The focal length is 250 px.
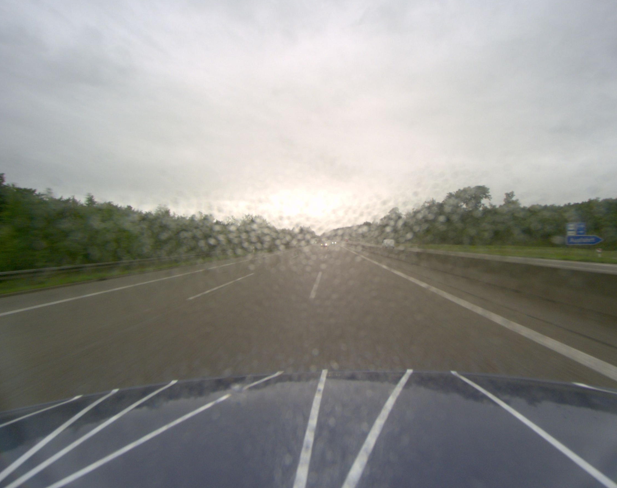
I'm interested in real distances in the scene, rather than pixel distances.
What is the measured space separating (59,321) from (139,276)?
965cm

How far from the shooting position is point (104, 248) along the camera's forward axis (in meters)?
18.1

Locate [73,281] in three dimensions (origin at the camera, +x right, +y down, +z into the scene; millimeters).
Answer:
(-10742, 1733, 12363)

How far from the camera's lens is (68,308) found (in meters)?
7.63

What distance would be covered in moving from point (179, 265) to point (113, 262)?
14.1 feet

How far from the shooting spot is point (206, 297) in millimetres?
8331

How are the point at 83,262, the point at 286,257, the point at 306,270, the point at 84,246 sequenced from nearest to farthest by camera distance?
the point at 306,270 → the point at 83,262 → the point at 84,246 → the point at 286,257

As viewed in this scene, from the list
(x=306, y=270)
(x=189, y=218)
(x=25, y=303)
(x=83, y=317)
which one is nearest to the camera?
(x=83, y=317)

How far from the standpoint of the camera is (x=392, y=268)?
13915mm

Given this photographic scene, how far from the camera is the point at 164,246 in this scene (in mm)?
24363

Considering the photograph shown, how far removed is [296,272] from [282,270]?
1.65 meters

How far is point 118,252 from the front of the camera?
20664 millimetres

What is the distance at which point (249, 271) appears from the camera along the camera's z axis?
600 inches

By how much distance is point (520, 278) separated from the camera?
21.7 feet

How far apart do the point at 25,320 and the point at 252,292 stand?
5.37m

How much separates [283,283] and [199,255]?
18739 millimetres

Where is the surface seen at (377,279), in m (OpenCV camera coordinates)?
(3.01, 1.50, 10.54)

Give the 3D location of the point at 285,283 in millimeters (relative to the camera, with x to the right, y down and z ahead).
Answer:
(-899, 1611, 10372)

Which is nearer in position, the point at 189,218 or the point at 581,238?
the point at 581,238

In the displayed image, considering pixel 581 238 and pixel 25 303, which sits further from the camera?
pixel 581 238

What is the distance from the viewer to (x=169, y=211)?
25.7 metres

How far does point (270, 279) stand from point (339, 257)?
13341mm

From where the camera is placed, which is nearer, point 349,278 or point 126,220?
point 349,278
